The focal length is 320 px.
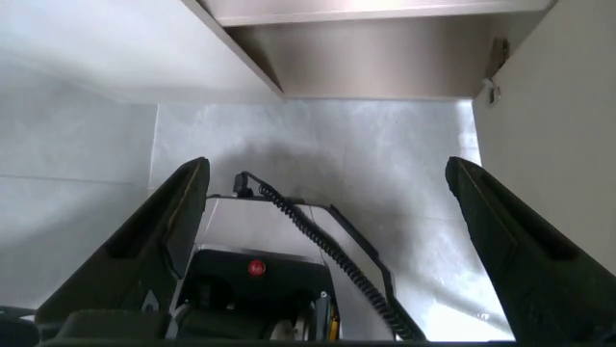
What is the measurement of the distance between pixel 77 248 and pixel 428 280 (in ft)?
2.66

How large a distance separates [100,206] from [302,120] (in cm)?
54.6

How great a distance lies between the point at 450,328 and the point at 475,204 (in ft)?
2.38

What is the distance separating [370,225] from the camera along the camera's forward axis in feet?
2.46

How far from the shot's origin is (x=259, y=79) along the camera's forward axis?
0.54 m

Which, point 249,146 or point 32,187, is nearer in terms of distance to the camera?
point 32,187

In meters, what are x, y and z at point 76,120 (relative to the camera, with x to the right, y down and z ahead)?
(-0.511, -0.115, 0.698)

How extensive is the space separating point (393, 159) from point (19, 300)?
2.734 feet

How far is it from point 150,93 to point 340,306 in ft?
1.82

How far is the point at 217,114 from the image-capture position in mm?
867

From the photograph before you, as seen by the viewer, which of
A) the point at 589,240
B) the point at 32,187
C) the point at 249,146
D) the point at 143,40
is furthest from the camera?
the point at 249,146

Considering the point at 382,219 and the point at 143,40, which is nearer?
the point at 143,40

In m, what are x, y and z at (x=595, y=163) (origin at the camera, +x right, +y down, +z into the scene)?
(0.250, -0.008, 0.270)

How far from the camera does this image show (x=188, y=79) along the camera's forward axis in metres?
0.55

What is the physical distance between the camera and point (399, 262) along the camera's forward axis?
72.8 cm

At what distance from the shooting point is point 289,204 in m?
0.55

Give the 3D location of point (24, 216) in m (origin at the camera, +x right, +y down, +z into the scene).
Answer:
(-0.556, 0.086, 0.620)

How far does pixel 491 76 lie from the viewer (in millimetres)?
507

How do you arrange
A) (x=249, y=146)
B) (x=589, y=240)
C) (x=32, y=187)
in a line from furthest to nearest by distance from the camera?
1. (x=249, y=146)
2. (x=32, y=187)
3. (x=589, y=240)

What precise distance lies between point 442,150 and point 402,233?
213mm

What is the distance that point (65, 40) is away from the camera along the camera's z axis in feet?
1.37

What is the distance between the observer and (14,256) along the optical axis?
609mm

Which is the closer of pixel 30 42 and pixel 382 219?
pixel 30 42
